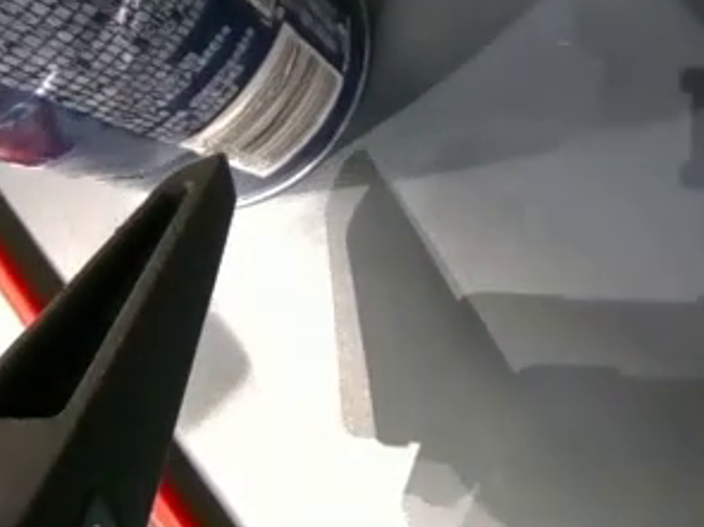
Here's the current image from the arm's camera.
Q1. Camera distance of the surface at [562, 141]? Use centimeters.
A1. Roughly 16.7 cm.

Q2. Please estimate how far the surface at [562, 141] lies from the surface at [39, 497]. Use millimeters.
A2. About 127 mm apart.

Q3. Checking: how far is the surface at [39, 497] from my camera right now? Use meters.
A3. Roughly 0.075 m from the viewpoint.

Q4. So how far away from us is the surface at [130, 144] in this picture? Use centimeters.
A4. I'd estimate 13.0 cm.

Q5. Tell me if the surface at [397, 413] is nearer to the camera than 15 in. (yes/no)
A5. yes

